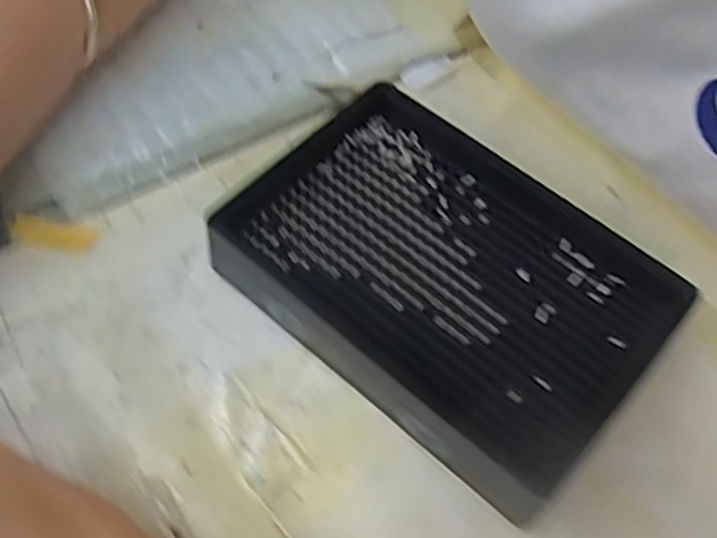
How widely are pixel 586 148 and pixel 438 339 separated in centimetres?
11.4

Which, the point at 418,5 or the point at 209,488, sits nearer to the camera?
the point at 209,488

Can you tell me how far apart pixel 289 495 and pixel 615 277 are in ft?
0.422

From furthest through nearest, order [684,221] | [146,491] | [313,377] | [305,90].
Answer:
[305,90], [684,221], [313,377], [146,491]

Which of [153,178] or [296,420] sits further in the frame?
[153,178]

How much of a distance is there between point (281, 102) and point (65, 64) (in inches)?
3.26

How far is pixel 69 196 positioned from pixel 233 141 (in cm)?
6.5

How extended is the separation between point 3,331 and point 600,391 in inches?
7.68

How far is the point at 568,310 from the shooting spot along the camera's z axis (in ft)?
0.836

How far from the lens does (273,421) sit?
248mm

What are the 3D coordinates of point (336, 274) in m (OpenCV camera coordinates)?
(-0.007, 0.002, 0.259)

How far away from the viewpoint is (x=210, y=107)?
0.308m

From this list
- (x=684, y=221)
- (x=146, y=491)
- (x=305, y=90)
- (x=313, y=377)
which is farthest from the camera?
(x=305, y=90)

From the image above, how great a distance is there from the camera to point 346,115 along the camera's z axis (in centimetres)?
28.0

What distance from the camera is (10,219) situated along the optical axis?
284mm

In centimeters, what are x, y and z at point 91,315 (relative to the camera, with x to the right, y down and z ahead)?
(-9.1, 1.6, 26.4)

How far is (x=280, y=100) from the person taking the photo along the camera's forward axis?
0.314 meters

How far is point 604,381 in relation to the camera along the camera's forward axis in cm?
24.1

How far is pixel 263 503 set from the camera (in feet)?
0.764

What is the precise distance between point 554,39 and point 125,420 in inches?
7.12

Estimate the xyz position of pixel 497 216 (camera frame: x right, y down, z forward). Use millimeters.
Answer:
(49, -19, 273)

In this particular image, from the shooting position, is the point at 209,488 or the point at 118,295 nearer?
the point at 209,488

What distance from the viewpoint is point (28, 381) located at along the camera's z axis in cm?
24.9
